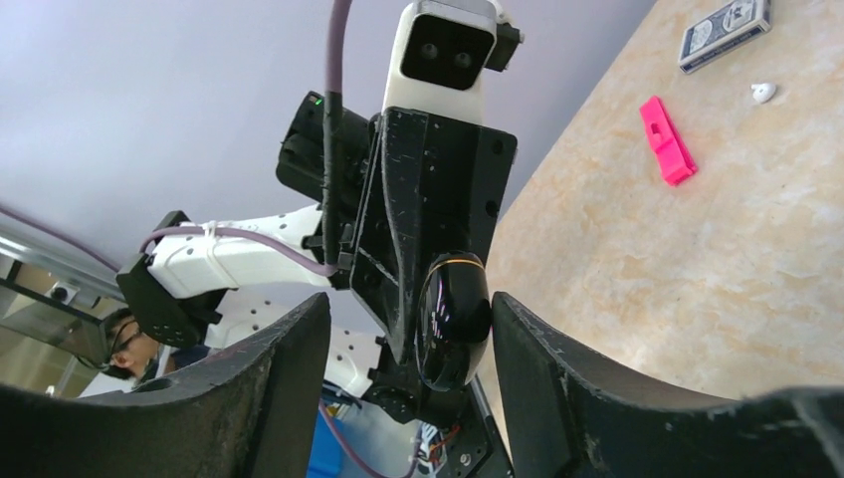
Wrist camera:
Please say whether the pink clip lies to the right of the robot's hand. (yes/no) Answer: Yes.
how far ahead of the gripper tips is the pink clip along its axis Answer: 26.3 centimetres.
